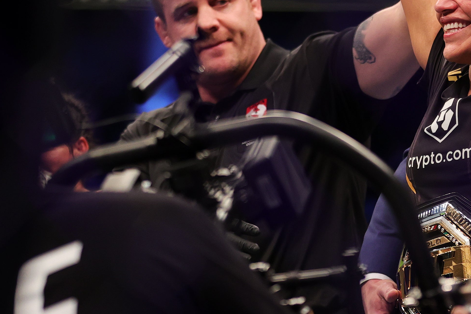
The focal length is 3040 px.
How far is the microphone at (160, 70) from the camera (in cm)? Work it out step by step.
Opposite edges: (129, 91), (194, 51)
True span across the view ~ 7.6 cm
Apparent span = sqrt((194 - 129)**2 + (91 - 51)**2) = 76 px
Distance from the camera = focal length * true span / apparent span = 3040 * 7.6 / 76 = 304.0 cm
